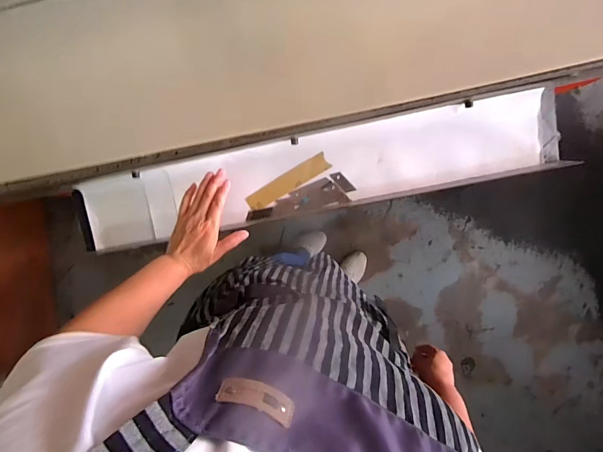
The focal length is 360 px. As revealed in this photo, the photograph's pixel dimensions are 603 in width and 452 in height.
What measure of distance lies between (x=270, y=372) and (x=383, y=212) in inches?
46.29

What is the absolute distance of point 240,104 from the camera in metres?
0.828

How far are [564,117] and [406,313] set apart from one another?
93.1 cm

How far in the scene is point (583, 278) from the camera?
4.423ft

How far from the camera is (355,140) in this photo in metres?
0.607

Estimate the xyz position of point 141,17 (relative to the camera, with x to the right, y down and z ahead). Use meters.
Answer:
(-0.302, -0.394, 0.681)

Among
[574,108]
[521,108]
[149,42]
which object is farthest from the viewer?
[574,108]

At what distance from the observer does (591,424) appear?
1355mm

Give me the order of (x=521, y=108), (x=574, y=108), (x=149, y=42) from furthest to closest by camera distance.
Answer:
(x=574, y=108), (x=149, y=42), (x=521, y=108)

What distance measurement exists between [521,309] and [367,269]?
60.0 centimetres

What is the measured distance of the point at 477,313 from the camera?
4.542 feet

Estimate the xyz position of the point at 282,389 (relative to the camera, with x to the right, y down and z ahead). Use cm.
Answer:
(-1.4, 12.2, 27.0)

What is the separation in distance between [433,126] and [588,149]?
1108 millimetres

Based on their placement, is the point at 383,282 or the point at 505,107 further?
the point at 383,282

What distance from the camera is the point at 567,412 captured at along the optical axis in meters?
1.371

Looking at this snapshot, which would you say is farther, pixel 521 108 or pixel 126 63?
pixel 126 63

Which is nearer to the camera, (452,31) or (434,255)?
(452,31)

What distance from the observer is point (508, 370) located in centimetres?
136.6

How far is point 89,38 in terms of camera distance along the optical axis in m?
0.660

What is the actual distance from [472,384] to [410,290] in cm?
42.8

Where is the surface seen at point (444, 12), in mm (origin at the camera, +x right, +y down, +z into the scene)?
(281, -419, 709)

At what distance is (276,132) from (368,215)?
0.891 m

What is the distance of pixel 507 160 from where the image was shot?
1.929 ft
